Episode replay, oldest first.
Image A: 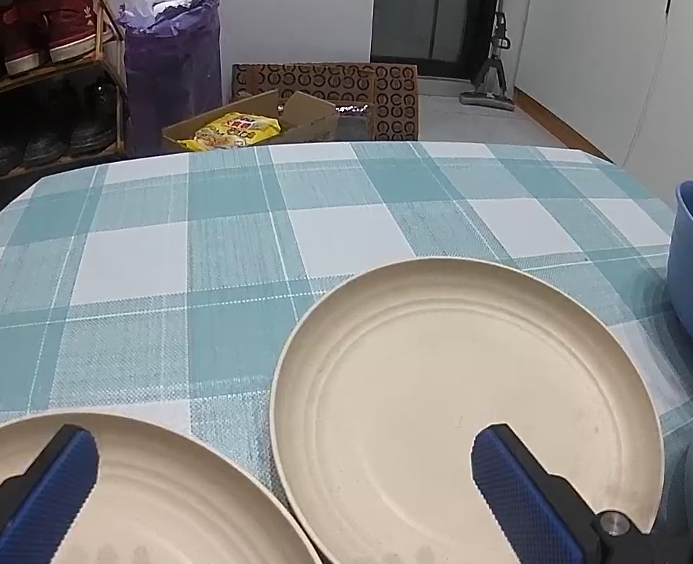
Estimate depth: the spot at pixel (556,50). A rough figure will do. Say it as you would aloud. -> one thousand five hundred forty-three millimetres
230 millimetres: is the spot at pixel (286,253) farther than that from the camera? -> yep
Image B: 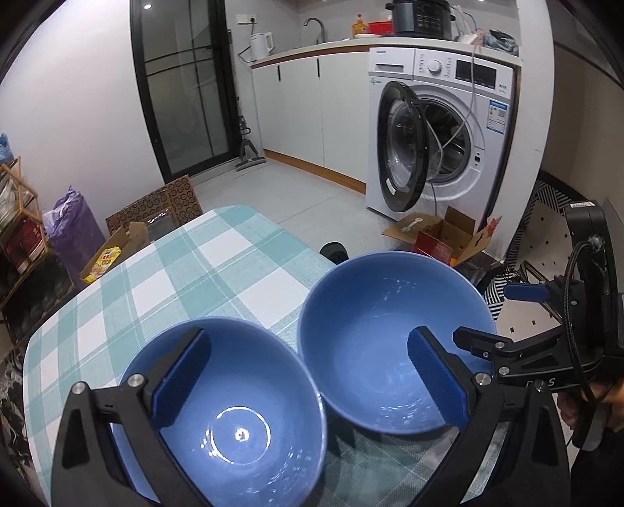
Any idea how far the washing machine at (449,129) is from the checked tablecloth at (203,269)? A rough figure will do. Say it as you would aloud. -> one thousand nine millimetres
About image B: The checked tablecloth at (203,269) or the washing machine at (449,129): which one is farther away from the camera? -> the washing machine
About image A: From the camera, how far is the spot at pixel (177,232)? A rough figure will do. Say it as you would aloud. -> two hundred ninety-six millimetres
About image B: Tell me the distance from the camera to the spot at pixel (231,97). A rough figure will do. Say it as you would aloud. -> one thousand four hundred ninety-eight millimetres
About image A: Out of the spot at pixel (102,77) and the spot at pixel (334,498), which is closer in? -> the spot at pixel (334,498)
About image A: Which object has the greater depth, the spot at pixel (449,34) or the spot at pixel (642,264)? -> the spot at pixel (449,34)
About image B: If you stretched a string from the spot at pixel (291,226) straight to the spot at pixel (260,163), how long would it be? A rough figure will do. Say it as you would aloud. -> one thousand twenty millimetres
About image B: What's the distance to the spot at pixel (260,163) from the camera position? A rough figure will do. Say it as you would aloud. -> one thousand nine hundred four millimetres
